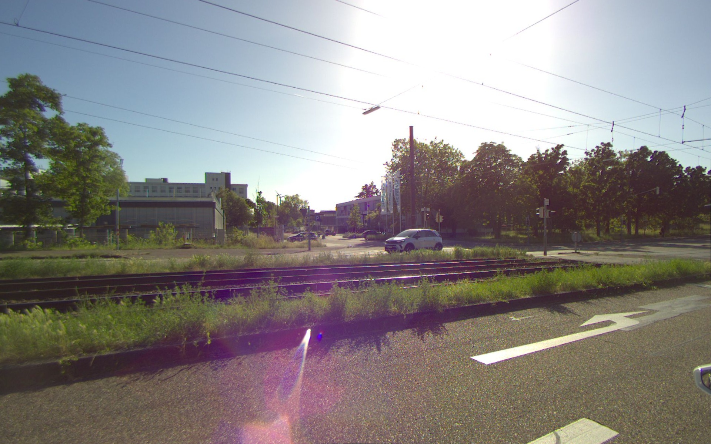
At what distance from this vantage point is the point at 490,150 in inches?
1892

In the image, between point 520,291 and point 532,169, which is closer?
point 520,291

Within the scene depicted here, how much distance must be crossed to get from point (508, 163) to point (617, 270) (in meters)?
39.8

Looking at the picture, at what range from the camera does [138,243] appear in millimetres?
22511

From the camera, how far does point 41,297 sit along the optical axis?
7.00m

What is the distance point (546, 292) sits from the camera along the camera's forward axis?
744 centimetres

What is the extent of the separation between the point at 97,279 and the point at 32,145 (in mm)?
19080

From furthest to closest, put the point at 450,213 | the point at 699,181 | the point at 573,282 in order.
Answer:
1. the point at 699,181
2. the point at 450,213
3. the point at 573,282

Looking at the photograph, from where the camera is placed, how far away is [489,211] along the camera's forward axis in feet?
150

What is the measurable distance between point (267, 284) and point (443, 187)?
56.3 m

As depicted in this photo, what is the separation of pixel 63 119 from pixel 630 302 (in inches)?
1191

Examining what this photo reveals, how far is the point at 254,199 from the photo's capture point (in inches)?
1282

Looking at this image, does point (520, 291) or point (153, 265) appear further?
point (153, 265)

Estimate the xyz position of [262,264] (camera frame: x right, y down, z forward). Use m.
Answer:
(-3.29, 1.31, 12.50)

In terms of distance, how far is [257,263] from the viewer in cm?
1261

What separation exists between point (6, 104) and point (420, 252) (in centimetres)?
2476

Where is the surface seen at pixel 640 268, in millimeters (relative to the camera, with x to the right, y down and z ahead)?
(7887, 1189, 10201)

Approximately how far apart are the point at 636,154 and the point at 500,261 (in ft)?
194

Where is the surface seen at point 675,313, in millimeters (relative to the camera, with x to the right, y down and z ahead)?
(5491, 1475, 6307)

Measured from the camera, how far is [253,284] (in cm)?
884

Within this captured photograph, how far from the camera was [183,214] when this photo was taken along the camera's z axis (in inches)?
1700

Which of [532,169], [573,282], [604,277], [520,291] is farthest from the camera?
[532,169]
